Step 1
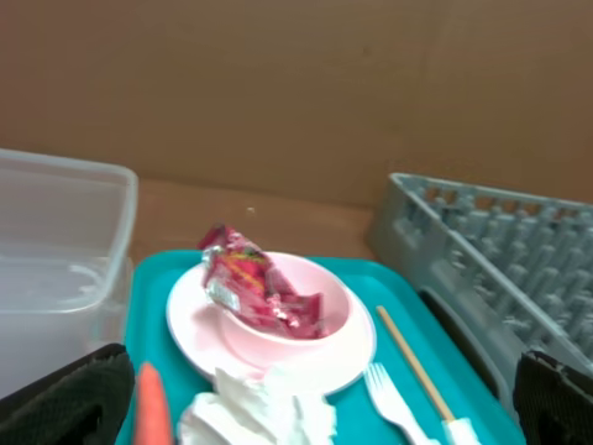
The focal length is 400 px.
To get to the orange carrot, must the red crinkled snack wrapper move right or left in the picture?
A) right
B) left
B) left
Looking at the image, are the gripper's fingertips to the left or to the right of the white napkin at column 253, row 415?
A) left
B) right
B) right
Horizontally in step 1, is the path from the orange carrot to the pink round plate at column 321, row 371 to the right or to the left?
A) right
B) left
A) right
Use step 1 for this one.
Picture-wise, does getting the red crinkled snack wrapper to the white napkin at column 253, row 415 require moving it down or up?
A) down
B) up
A) down
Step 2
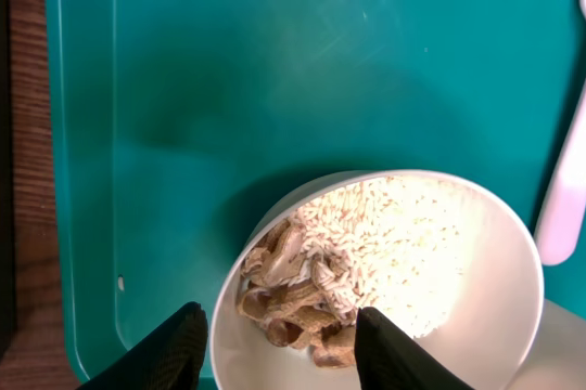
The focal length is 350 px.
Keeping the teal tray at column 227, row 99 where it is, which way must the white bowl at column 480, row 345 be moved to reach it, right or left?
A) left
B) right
A) left
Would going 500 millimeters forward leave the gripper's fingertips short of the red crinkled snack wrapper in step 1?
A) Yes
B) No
B) No
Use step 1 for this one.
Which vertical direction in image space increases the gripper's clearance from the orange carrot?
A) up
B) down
A) up
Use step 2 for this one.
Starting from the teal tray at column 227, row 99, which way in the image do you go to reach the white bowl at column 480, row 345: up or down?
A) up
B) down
B) down
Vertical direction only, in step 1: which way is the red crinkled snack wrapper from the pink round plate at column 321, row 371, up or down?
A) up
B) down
A) up
